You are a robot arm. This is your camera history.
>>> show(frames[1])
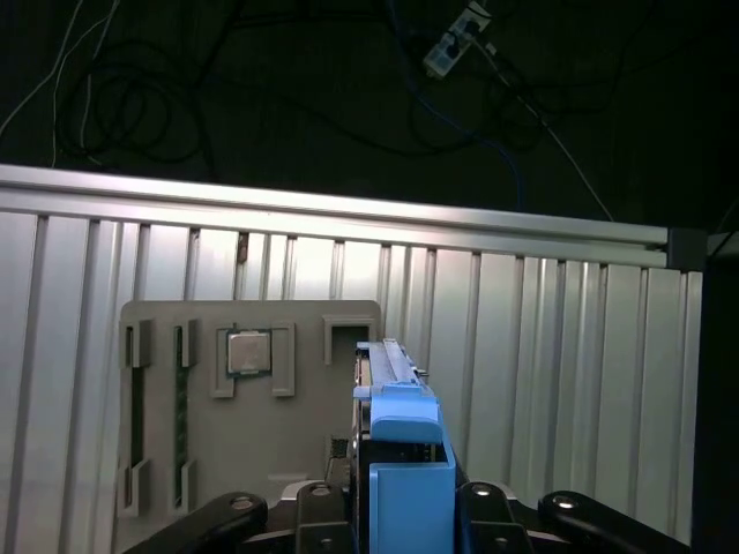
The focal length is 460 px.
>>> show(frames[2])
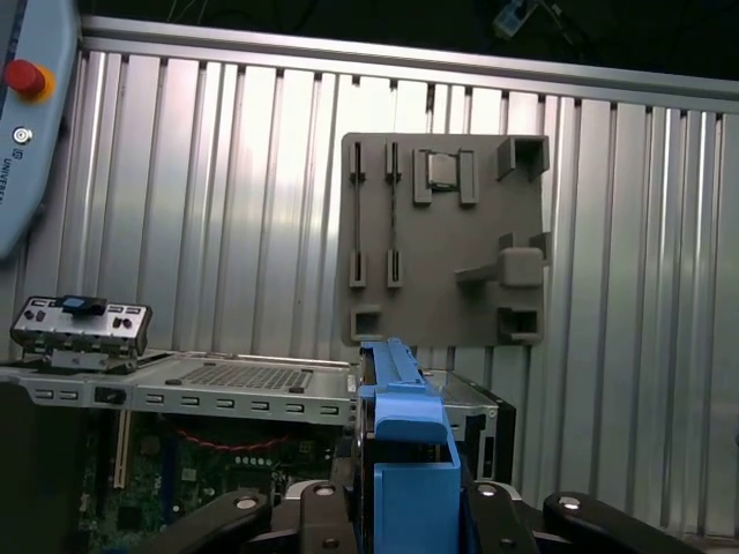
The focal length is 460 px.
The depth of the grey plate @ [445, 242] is 46.1 cm.
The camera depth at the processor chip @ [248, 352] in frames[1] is 35.6 cm.
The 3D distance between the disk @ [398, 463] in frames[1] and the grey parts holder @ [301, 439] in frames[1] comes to 27.0 cm.
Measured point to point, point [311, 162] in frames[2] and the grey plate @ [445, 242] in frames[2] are 15.9 cm apart.
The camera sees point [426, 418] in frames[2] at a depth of 11.9 cm.
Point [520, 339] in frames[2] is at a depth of 46.3 cm.
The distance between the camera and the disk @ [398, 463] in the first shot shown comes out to 11.5 cm.
